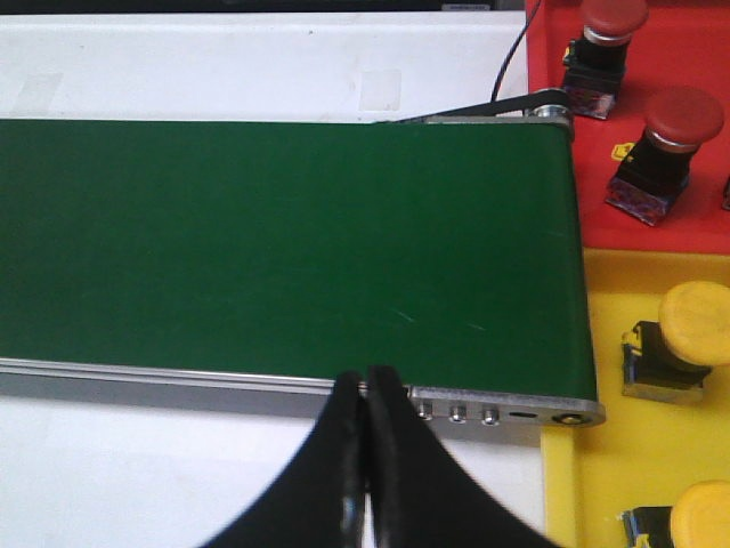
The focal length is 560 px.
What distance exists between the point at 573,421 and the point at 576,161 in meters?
0.195

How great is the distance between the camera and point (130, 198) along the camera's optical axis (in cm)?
30.7

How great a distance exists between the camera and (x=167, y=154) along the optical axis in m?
0.319

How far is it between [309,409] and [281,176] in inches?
5.01

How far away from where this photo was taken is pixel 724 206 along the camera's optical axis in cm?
34.2

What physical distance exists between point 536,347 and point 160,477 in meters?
0.208

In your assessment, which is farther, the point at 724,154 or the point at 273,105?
the point at 273,105

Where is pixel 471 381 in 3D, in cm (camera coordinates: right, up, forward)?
(4.7, -5.1, 24.0)

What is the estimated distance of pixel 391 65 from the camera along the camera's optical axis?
0.438 metres

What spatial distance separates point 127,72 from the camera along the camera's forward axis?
0.464m

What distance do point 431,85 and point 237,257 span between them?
0.224m

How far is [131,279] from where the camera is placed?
0.924 ft

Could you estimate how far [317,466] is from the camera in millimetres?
78

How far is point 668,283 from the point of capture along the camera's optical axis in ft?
1.033

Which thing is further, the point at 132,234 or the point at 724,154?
the point at 724,154

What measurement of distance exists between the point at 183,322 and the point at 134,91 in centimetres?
26.5

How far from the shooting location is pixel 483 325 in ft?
0.826

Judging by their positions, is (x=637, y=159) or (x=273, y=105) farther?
(x=273, y=105)

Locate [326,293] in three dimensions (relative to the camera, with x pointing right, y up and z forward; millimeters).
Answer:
(-16, -16, 267)

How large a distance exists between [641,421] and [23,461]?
0.333 metres

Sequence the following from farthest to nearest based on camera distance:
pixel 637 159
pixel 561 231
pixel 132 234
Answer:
pixel 637 159 > pixel 132 234 > pixel 561 231

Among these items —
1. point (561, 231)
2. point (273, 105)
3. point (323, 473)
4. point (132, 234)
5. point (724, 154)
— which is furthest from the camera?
point (273, 105)

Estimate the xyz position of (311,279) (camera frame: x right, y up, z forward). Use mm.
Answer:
(-24, -9, 272)
